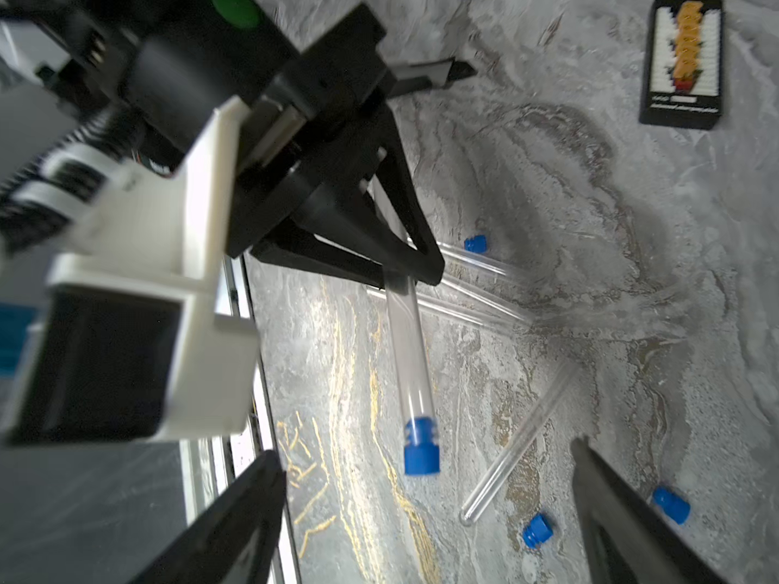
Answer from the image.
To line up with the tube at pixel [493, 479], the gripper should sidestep right.
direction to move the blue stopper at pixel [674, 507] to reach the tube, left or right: left
